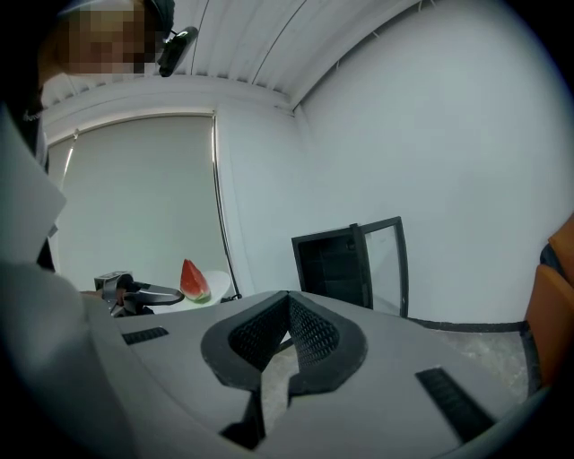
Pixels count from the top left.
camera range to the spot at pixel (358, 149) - 112 cm
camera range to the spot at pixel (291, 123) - 160 cm
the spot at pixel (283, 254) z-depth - 120 cm
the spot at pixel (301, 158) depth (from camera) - 154 cm
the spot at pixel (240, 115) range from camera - 124 cm
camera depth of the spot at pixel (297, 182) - 143 cm
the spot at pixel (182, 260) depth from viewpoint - 95 cm
